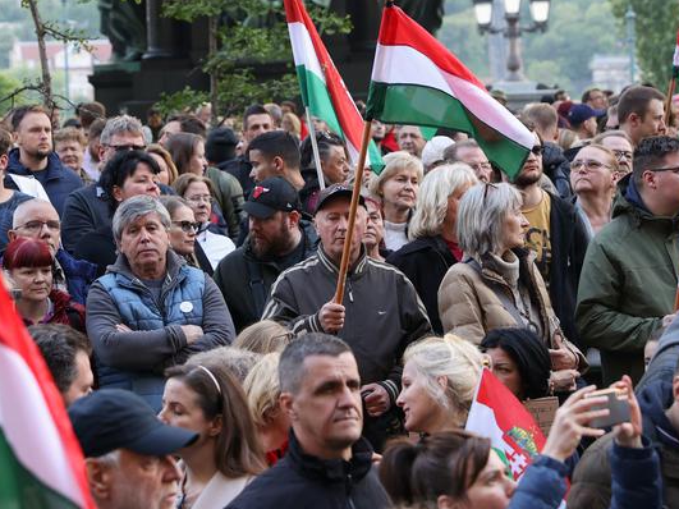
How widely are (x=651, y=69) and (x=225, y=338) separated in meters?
53.4

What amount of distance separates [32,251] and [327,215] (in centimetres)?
138

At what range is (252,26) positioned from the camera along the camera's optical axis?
18113 mm

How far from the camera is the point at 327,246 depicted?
8.68 metres

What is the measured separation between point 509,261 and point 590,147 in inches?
90.5

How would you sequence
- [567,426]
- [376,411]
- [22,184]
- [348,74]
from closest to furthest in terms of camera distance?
[567,426] < [376,411] < [22,184] < [348,74]

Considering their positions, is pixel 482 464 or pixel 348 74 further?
pixel 348 74

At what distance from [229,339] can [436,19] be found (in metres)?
14.0

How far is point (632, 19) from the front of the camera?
55.9 metres

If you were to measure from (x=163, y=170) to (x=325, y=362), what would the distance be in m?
4.83

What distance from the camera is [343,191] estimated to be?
8.70 meters

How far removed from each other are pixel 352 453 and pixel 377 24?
1671 cm

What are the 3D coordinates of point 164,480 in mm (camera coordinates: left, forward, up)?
(457, 4994, -590)

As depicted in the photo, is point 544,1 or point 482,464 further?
point 544,1

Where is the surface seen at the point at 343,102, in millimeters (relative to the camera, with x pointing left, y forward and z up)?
(-20, 9995, 790)

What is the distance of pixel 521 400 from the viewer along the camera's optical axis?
7.62 m

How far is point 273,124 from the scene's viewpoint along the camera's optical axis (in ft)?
47.9

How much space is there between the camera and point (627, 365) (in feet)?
29.6

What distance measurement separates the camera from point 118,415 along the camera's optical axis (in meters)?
4.95

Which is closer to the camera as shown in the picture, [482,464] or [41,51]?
[482,464]

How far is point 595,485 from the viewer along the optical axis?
19.5 feet

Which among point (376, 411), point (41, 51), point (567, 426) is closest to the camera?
point (567, 426)

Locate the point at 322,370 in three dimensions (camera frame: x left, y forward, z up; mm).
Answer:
(51, 5869, -354)
